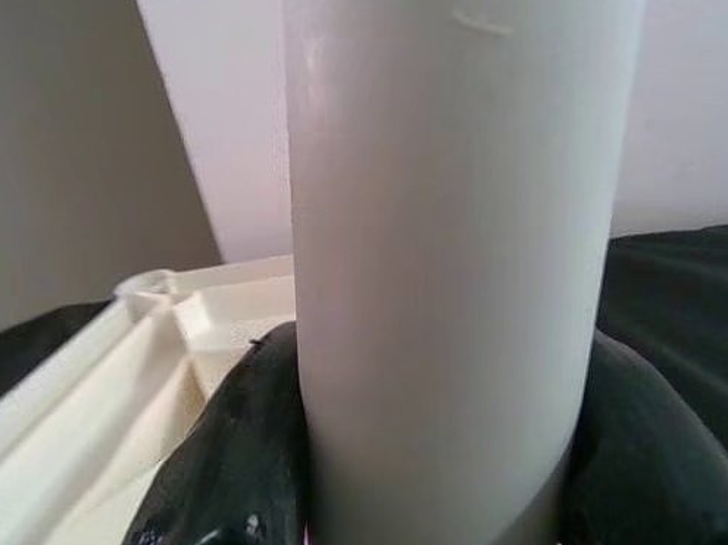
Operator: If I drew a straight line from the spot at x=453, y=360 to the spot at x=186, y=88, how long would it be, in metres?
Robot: Approximately 0.552 metres.
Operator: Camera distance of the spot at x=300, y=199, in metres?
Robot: About 0.065 metres.
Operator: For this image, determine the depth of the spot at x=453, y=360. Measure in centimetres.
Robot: About 5.8 centimetres from the camera.
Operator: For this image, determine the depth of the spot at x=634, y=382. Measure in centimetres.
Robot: Depth: 6.6 centimetres.
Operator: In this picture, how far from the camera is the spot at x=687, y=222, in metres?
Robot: Roughly 0.478 metres from the viewpoint.
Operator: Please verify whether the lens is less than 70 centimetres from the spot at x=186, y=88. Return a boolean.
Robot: true
